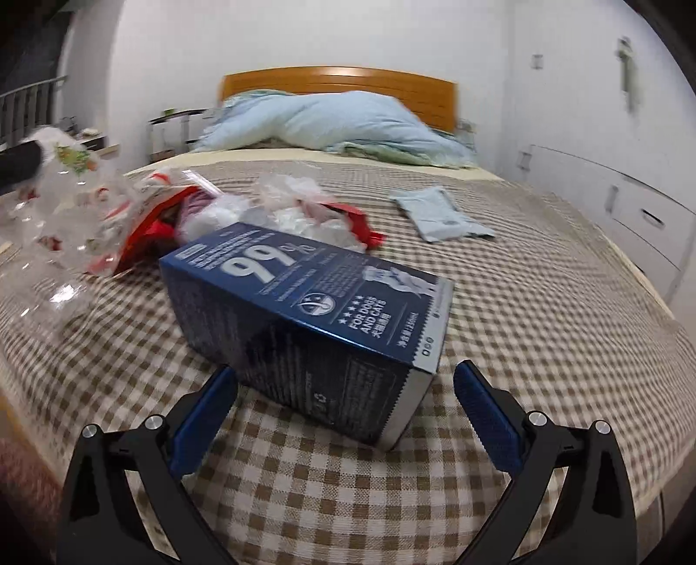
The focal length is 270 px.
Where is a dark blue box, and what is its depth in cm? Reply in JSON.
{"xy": [337, 334], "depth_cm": 8.0}
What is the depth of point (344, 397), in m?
0.091
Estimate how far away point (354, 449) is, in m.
0.100
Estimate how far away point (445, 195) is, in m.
0.409
